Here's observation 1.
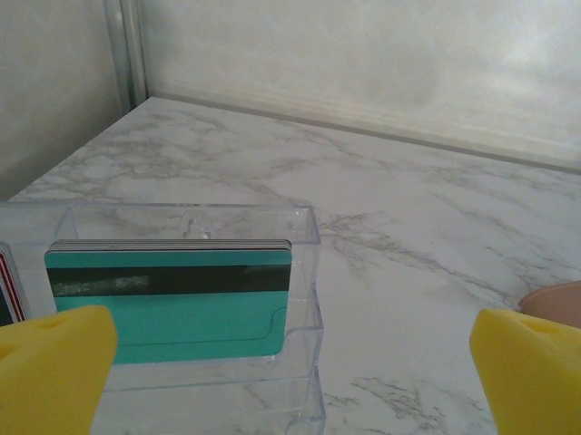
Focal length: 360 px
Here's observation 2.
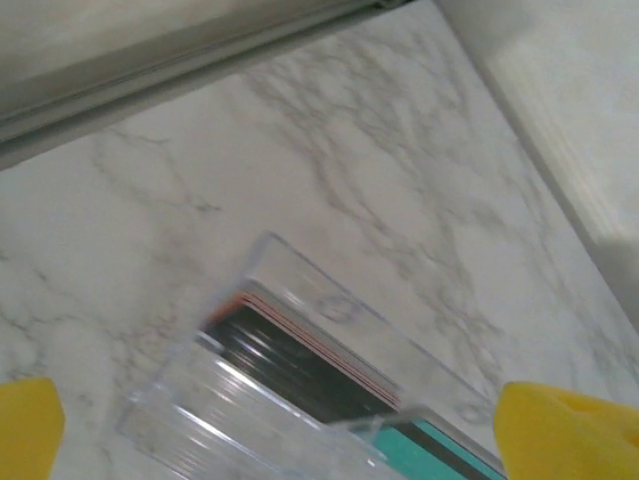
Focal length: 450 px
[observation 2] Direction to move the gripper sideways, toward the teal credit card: right.
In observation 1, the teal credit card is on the left.
